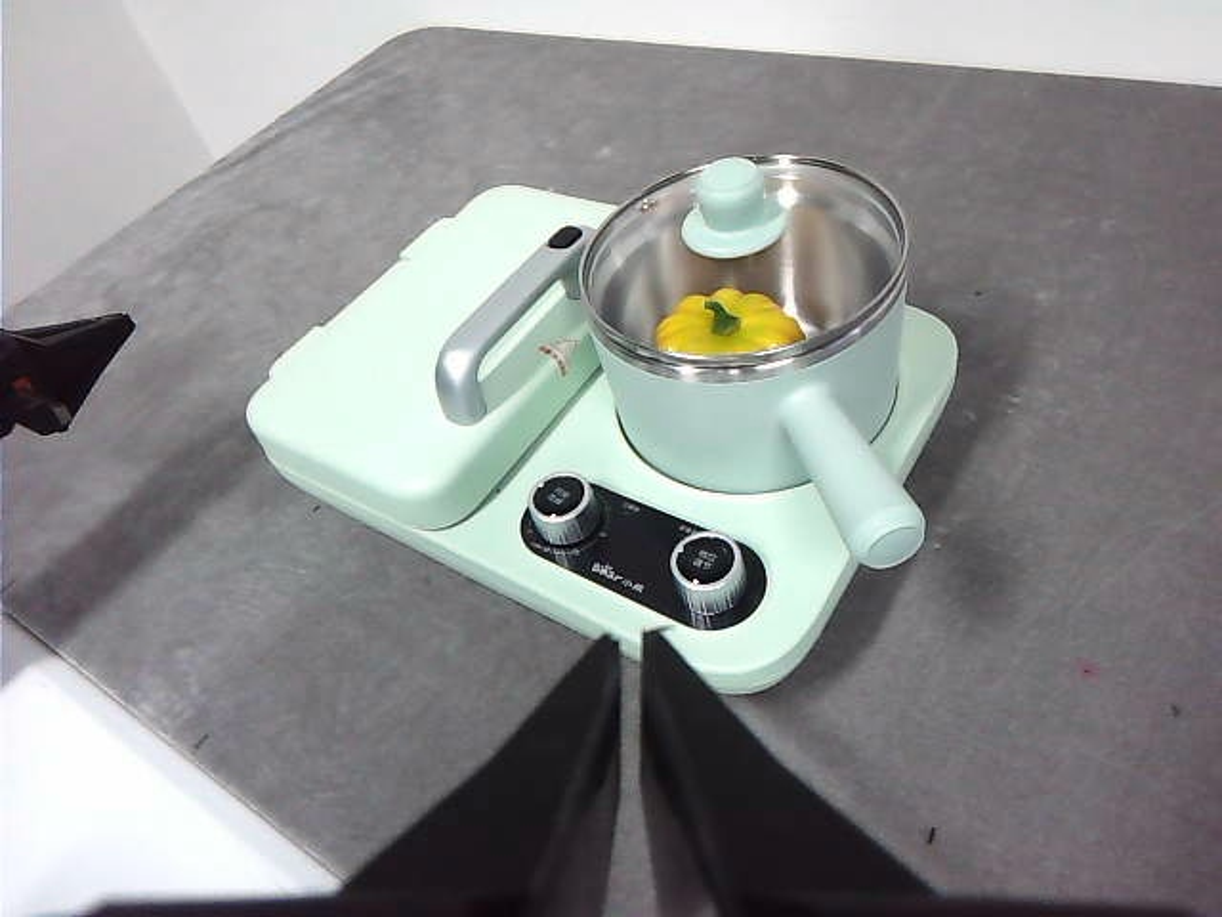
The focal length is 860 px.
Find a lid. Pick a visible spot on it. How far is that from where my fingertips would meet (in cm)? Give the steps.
Where the fingertips would meet: at (633, 662), depth ≈ 12.3 cm
Lid: at (799, 230), depth ≈ 42.8 cm
Forward = object depth − fingertip depth = 42.8 − 12.3 = 30.5 cm
Right of the fingertips ≈ 8.5 cm
Down from the fingertips ≈ -14.2 cm
Total distance = √(forward² + right² + down²) = √(30.5² + 8.5² + (-14.2)²) = 34.7 cm
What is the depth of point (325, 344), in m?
0.528
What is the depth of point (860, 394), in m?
0.404
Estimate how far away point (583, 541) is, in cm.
42.8
